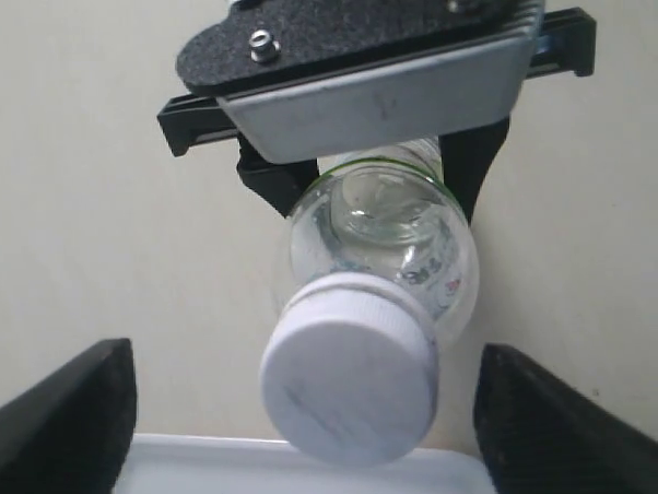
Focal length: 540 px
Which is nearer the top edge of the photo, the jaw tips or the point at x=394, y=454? the jaw tips
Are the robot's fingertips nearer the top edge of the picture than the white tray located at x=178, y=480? yes
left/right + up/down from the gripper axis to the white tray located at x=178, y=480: left: 92 mm; down: 222 mm
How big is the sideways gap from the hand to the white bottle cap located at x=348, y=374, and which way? right: 6 mm
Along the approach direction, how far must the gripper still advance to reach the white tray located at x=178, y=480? 197 mm
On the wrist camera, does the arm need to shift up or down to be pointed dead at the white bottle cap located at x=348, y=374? up
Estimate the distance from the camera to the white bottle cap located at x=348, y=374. 104 mm
